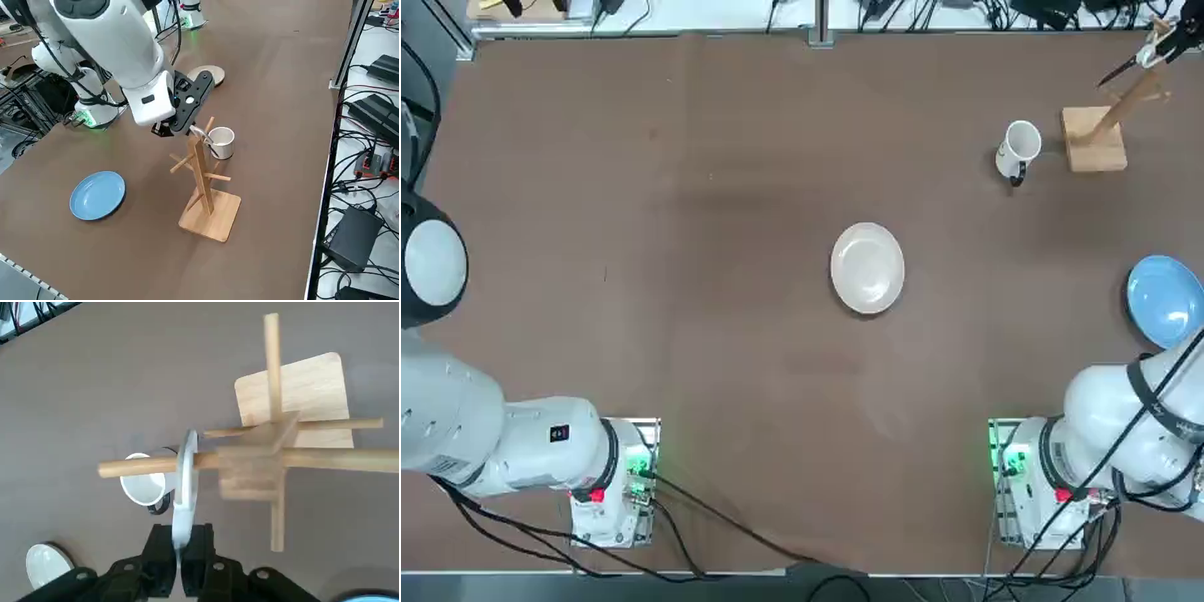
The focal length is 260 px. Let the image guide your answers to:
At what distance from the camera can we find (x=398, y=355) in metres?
0.350

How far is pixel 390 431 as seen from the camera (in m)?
0.368

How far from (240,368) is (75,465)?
1.496ft

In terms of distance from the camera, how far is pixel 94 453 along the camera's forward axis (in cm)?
60.1

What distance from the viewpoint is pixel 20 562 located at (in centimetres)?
80.3

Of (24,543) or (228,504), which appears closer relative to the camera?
(228,504)

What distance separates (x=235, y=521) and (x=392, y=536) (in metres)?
0.248

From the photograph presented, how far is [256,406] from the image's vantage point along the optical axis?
0.425 metres

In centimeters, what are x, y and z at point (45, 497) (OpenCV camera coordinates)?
(-42.2, 12.6, 69.9)

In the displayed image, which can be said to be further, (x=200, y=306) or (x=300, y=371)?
(x=200, y=306)

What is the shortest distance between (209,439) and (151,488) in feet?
0.497

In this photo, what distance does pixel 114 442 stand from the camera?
0.571 m

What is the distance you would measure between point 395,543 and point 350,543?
6.1 cm

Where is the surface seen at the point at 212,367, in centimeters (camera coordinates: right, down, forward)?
(2.3, -14.9, 45.5)

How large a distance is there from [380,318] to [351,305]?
0.043 m

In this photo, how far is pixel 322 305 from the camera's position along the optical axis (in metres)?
0.375

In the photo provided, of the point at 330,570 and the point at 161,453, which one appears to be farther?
the point at 161,453

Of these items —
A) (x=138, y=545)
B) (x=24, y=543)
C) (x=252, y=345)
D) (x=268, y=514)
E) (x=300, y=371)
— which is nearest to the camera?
(x=300, y=371)

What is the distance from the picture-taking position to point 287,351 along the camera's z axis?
40.4 centimetres

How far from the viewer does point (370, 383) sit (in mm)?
368

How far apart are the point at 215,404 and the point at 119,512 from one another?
0.341 meters

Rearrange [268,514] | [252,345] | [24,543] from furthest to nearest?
1. [24,543]
2. [268,514]
3. [252,345]

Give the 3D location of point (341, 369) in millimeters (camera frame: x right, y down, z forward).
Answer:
(203, -118, 369)
